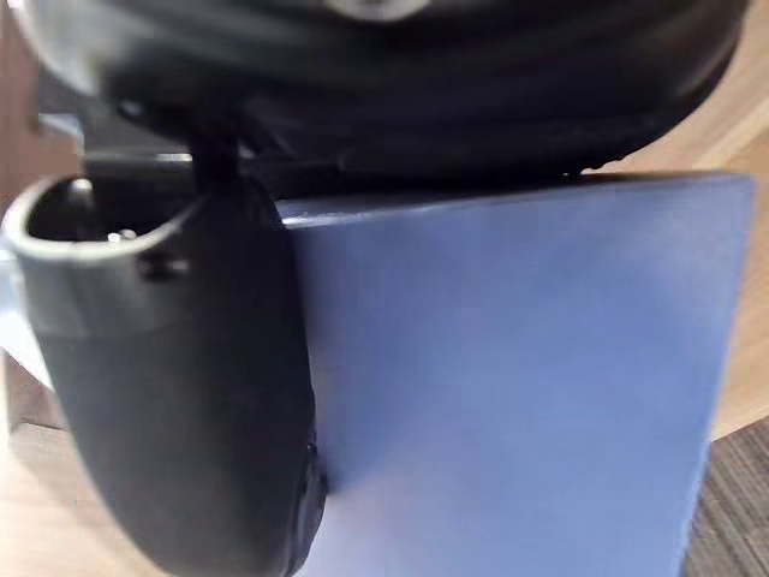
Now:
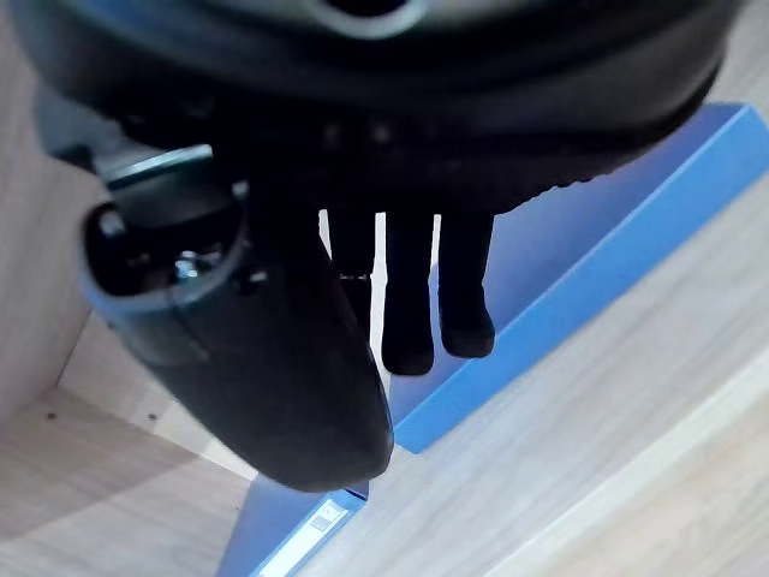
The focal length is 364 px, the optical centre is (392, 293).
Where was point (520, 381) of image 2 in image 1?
hidden
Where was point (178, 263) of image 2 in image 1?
on the gripper
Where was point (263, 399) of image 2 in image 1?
on the gripper
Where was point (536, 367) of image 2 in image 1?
hidden
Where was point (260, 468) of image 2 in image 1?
on the gripper
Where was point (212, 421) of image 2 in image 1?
on the gripper
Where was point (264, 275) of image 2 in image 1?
on the gripper
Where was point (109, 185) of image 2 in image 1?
on the gripper
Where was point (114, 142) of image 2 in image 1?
on the gripper
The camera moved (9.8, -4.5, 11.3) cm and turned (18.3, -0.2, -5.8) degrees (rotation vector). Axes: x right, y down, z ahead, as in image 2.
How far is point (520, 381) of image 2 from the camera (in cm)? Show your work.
In image 1: hidden, so can't triangulate
Depth ≈ 26.3 cm
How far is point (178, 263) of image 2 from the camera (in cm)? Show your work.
In image 1: it moves with the camera, so can't triangulate
Depth ≈ 5.3 cm
